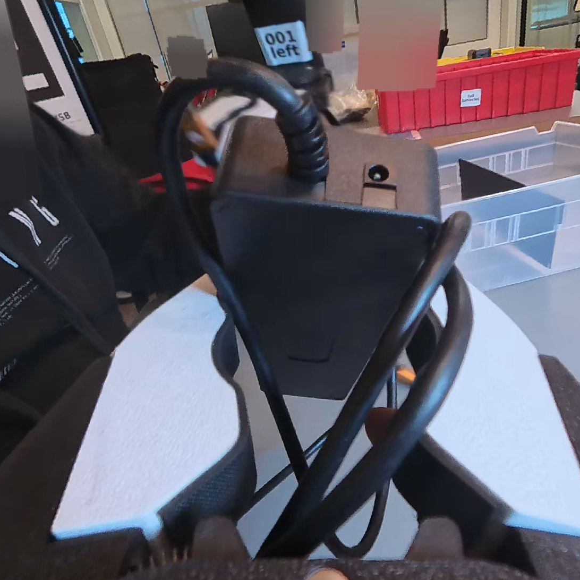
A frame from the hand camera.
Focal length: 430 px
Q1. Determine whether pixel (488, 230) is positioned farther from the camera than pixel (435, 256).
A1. Yep

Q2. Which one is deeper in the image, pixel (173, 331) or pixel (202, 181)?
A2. pixel (202, 181)

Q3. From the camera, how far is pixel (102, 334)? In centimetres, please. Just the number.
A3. 40.7

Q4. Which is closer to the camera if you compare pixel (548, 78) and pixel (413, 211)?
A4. pixel (413, 211)

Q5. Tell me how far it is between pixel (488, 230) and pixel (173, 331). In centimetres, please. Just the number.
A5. 34.2

